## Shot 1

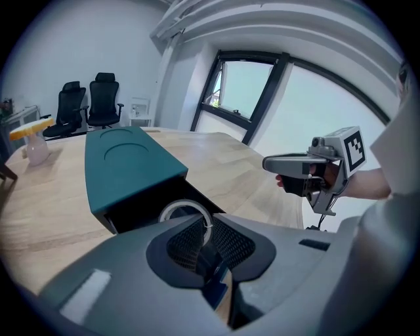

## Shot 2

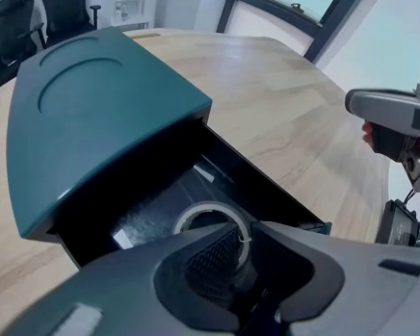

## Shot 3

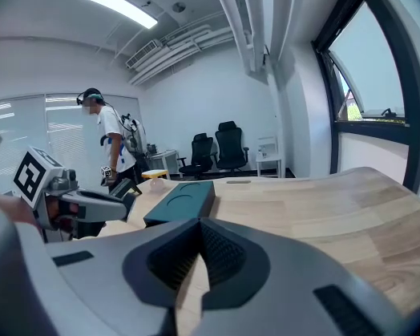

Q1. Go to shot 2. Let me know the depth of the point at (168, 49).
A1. about 269 mm

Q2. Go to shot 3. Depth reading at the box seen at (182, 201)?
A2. about 362 mm

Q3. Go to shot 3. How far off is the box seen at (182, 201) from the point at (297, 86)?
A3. about 1657 mm

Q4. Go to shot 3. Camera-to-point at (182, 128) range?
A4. about 2716 mm

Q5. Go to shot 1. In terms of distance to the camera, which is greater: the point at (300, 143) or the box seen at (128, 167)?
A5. the point at (300, 143)

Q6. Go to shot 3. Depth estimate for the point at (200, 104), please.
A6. about 2423 mm

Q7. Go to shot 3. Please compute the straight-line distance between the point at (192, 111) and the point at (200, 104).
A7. about 245 mm

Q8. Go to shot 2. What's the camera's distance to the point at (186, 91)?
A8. about 108 mm

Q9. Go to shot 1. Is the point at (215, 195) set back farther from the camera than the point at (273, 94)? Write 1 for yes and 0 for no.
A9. 0

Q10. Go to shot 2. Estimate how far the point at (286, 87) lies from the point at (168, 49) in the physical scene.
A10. about 293 mm

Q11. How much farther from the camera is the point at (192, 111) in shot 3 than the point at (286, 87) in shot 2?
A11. 2238 mm

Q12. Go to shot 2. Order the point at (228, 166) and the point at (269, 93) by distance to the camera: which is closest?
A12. the point at (228, 166)

